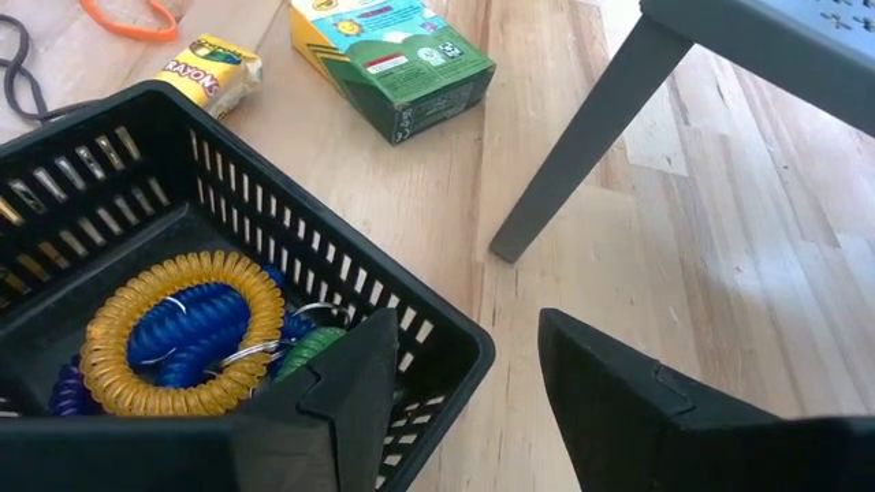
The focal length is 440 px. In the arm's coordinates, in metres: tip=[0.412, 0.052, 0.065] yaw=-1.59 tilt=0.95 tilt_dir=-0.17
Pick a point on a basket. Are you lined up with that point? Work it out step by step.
Basket: pixel (134, 185)
Where the gripper would land if lowered straight down: (444, 369)
Gap right in the image ~ -0.118 m
Gap up in the image ~ 0.069 m
Image right, in the arm's axes = (cos(yaw), sin(yaw)) = (cos(-1.59), sin(-1.59)) = (-0.019, -1.000)
Image up, in the arm's axes = (-sin(yaw), cos(yaw)) = (1.000, -0.019)
Move = gap right * image right + gap up * image up = -0.118 * (-0.019, -1.000) + 0.069 * (1.000, -0.019) = (0.071, 0.117) m
Target = tip + move = (0.412, 0.052) + (0.071, 0.117) = (0.483, 0.169) m
Length of the move = sqrt(0.071**2 + 0.117**2) = 0.137 m
Lined up (within 0.02 m)? 0.137 >= 0.02, so no
